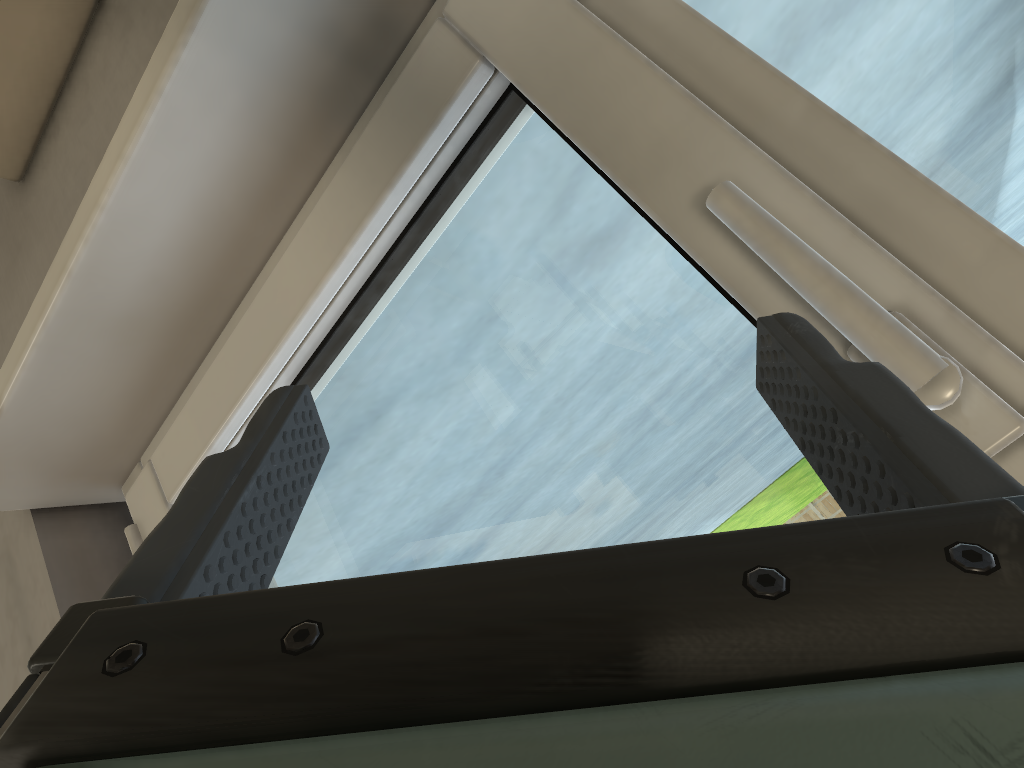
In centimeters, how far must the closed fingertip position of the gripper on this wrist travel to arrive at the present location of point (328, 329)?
43.0

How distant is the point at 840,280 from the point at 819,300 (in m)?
0.011

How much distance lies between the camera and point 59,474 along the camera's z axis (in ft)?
2.133

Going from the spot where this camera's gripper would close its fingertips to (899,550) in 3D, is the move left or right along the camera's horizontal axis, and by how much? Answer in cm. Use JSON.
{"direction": "right", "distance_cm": 3.6}

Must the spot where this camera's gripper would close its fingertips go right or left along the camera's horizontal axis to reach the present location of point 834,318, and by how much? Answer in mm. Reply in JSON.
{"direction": "right", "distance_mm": 125}

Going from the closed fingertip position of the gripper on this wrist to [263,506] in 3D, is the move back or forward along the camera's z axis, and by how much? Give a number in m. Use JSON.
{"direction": "back", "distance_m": 0.033}

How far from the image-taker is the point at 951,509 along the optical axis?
7.3 cm

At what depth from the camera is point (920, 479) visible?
0.317ft

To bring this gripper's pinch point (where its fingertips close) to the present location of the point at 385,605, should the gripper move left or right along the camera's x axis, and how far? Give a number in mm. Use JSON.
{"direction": "left", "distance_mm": 20}

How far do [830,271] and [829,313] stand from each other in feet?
0.057

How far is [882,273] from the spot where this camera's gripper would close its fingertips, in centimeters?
21.7

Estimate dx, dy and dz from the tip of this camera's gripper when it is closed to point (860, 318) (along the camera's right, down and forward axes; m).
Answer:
(0.132, -0.026, 0.090)

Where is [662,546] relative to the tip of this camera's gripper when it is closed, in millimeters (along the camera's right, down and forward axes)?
(12, 18, -89)

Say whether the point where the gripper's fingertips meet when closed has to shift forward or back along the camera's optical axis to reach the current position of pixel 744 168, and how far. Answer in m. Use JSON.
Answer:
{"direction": "forward", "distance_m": 0.170}

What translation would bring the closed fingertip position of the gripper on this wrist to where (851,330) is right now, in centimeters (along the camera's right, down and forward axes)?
(13.0, -2.2, 9.4)

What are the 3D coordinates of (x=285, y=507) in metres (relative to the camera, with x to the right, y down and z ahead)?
(-0.049, 0.026, 0.139)

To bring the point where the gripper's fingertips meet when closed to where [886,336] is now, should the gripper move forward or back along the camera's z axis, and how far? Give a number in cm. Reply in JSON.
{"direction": "forward", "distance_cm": 8.5}

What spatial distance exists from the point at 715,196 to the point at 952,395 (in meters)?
0.126

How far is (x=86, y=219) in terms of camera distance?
48.0cm

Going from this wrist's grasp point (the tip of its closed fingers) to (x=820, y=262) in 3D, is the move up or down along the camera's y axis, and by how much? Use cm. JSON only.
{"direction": "up", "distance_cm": 5.0}
